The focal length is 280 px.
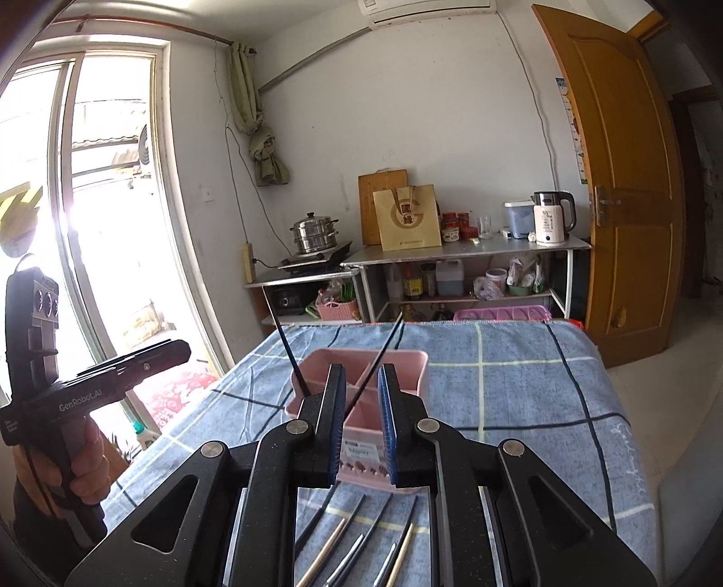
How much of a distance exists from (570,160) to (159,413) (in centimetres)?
310.2

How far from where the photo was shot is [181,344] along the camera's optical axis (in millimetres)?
170

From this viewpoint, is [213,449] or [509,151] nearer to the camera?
[213,449]

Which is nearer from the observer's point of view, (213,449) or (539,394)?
(213,449)

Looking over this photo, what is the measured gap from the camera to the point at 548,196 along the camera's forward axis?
91.0 cm

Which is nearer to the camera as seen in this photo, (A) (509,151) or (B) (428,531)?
(B) (428,531)

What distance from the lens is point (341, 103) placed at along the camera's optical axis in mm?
1428

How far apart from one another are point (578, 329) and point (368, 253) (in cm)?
113.9

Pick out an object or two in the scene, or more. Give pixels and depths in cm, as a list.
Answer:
- pink divided utensil holder [409, 361]: 30.0 cm
- table stand metal shelves [452, 252]: 118.5 cm

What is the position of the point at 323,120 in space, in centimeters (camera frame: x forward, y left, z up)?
(150.4, 23.4, 118.0)

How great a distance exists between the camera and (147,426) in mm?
967

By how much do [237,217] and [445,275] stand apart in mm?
1262

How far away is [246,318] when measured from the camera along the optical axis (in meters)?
1.583

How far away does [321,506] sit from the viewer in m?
0.259

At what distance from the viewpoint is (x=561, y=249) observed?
927 mm

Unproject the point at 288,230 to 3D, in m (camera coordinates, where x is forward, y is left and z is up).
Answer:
(1.898, 0.504, 0.516)

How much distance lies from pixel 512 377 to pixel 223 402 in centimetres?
53.5

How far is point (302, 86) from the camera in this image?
143.1 centimetres
